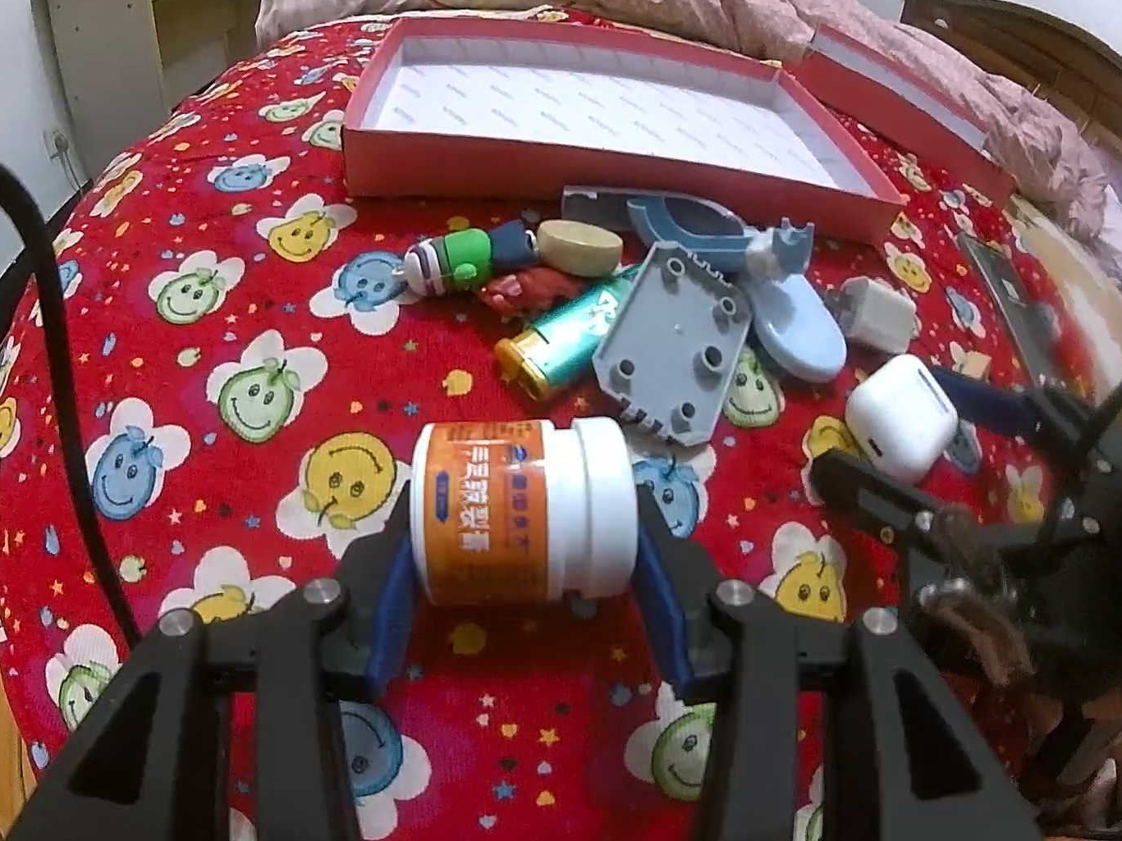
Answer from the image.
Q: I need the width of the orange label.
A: 23 mm.
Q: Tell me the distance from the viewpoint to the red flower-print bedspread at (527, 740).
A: 96 mm.
